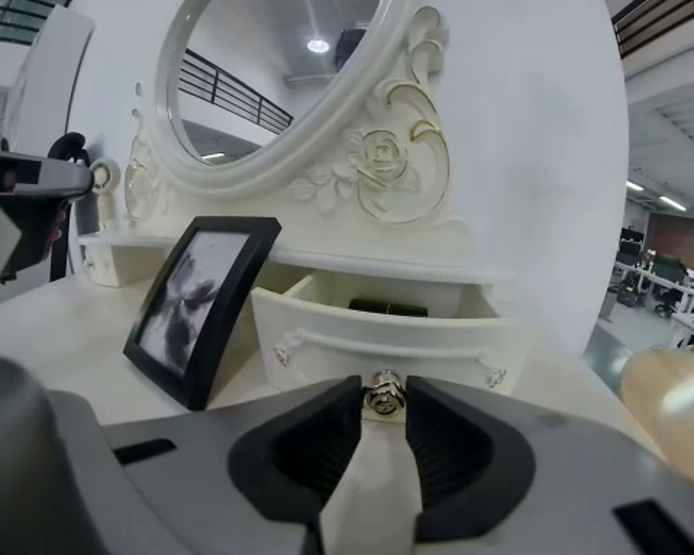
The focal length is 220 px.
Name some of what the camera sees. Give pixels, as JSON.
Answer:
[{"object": "drawer knob", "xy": [383, 393]}]

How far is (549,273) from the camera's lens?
25.7cm

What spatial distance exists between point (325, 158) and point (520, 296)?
35.2 centimetres

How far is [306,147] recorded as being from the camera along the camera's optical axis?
25.8cm

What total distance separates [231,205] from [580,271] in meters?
0.584

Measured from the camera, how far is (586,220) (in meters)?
0.220

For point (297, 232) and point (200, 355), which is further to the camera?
point (297, 232)

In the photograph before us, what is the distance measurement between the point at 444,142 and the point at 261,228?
0.221 meters

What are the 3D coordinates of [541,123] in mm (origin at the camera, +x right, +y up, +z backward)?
(266, 224, -197)

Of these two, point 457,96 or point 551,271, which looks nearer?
point 457,96

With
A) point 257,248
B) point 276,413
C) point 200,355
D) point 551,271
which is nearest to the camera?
point 276,413

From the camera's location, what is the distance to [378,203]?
0.264 meters

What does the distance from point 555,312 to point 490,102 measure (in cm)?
35.0

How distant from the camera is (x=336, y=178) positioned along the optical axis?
270mm

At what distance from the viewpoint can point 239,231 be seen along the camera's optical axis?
0.183 meters

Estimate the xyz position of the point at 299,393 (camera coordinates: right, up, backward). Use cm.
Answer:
(-2.2, -5.1, -9.2)

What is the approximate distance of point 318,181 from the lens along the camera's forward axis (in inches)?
10.98

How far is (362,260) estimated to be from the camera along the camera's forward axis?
0.159 m
